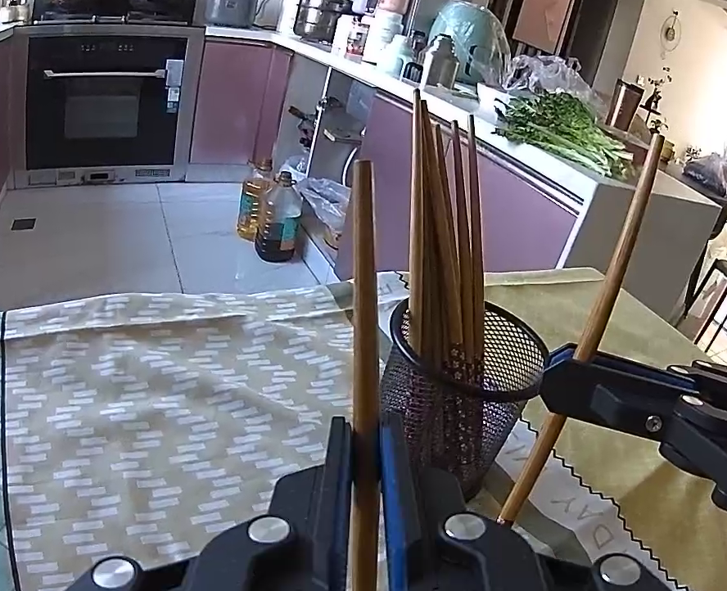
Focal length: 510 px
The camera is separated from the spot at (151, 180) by 228.6 centimeters.
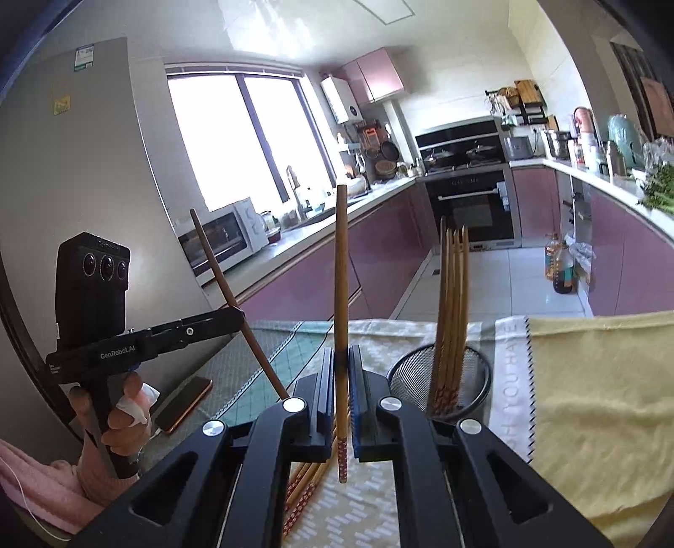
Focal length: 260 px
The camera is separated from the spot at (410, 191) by 208.8 centimeters.
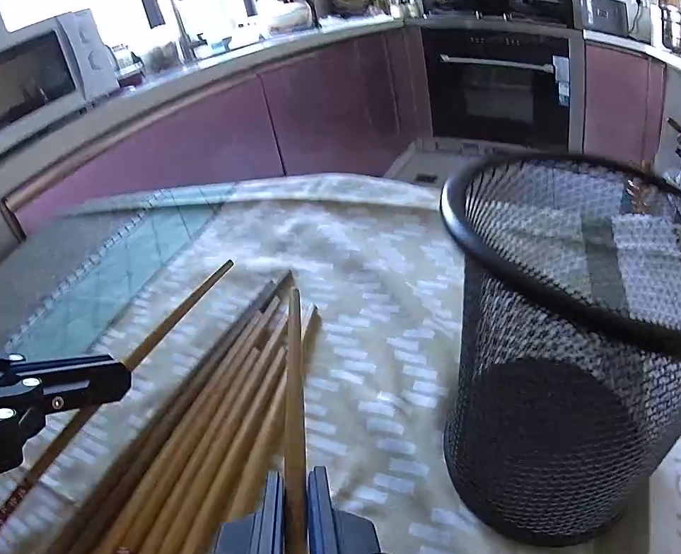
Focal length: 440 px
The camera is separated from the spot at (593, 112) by 184.2 centimeters.
